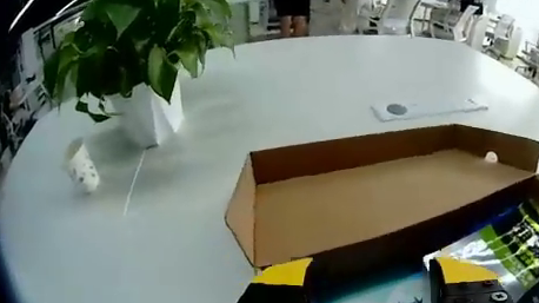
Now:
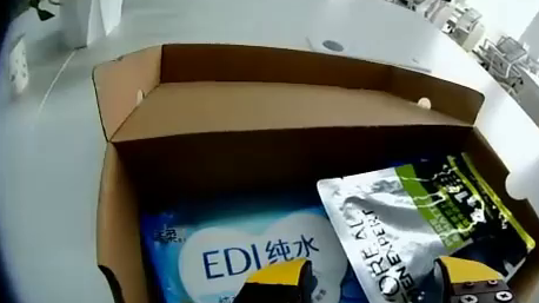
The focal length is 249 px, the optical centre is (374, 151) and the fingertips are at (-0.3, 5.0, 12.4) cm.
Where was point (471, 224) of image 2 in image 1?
out of view
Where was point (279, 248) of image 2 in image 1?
out of view
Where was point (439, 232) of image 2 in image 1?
[516, 275]
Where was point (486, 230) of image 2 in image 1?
out of view
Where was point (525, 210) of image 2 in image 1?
out of view
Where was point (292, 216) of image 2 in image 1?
[403, 283]
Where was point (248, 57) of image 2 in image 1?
[330, 149]
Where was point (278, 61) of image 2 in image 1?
[356, 148]
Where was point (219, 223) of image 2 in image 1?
[346, 299]
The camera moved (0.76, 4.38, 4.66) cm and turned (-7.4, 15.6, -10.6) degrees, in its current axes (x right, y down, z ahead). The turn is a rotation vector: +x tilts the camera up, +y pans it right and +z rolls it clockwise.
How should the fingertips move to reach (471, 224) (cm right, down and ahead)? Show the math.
Match in image 1: out of view, so can't triangulate
Depth: about 17.6 cm
Right of the camera: about 7.4 cm
Down from the camera: about 5.7 cm
Offset = (right, down, depth) - fingertips = (7.4, 5.7, 17.6) - (-0.3, 5.0, 12.4) = (7.7, 0.7, 5.2) cm
Would the fingertips close on that exact spot? no
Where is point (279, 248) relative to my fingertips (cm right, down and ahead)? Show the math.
Match in image 1: out of view, so can't triangulate
Depth: about 13.8 cm
Right of the camera: about -5.9 cm
Down from the camera: about 6.0 cm
Offset = (right, down, depth) - fingertips = (-5.9, 6.0, 13.8) - (-0.3, 5.0, 12.4) = (-5.6, 1.0, 1.4) cm
Would the fingertips close on that exact spot? no
